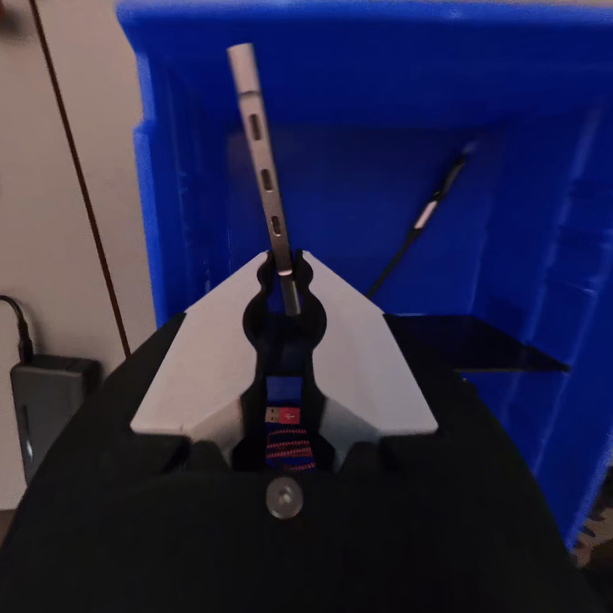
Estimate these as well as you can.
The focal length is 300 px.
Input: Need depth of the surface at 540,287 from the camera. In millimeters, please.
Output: Approximately 188 mm
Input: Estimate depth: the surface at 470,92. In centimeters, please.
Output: Approximately 14.1 cm
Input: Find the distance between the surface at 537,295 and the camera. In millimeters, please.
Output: Approximately 191 mm
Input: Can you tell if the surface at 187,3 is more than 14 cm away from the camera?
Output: No
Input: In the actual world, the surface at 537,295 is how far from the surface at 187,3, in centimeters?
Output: Approximately 22.0 cm
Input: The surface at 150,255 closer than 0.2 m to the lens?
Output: Yes
